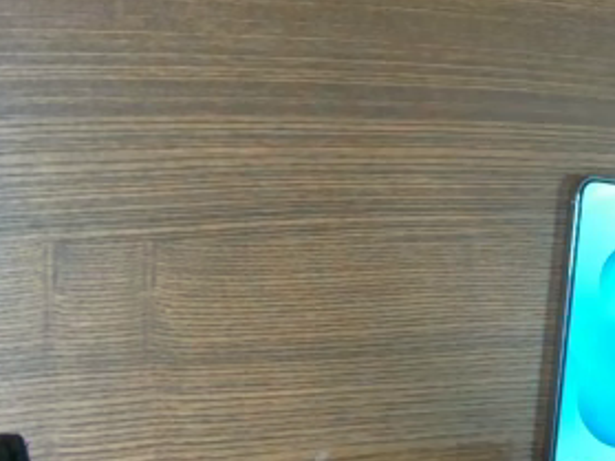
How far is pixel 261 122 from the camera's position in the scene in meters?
0.298

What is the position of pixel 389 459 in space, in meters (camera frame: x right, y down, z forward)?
(0.035, 0.098, 0.304)

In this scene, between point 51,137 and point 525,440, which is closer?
point 51,137

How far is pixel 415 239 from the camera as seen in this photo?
307mm

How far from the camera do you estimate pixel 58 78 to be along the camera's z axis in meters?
0.286

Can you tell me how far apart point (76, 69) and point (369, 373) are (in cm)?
17.0

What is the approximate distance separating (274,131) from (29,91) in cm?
9.4

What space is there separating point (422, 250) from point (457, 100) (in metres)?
0.068

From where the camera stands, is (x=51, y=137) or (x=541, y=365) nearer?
(x=51, y=137)

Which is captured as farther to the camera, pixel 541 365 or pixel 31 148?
pixel 541 365

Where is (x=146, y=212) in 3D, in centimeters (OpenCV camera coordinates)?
(-6.2, -0.7, 29.0)

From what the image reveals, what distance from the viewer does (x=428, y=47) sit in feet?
1.016

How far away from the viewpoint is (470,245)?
311 mm

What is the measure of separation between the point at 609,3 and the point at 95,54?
0.231 m

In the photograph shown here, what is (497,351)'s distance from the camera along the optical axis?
1.023 ft

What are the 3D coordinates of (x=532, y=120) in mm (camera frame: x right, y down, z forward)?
(103, -50, 317)

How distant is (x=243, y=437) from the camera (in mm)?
295

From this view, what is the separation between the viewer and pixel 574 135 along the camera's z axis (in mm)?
320

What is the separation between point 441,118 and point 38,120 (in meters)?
0.163

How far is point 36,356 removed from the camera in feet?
0.930

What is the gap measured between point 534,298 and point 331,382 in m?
0.099
